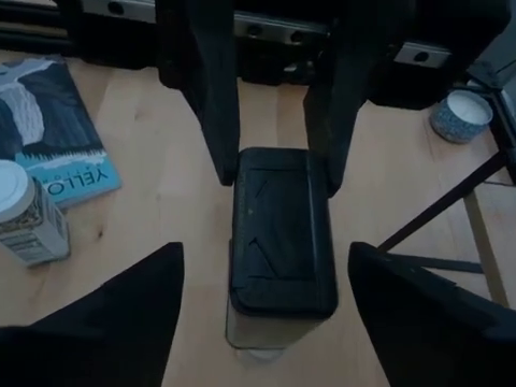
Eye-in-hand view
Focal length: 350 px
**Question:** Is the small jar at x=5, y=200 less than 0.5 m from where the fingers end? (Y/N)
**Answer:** Y

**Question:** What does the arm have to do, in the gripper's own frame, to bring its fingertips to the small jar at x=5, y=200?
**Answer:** 0.166 m to the left / 0.031 m down / 0.122 m forward

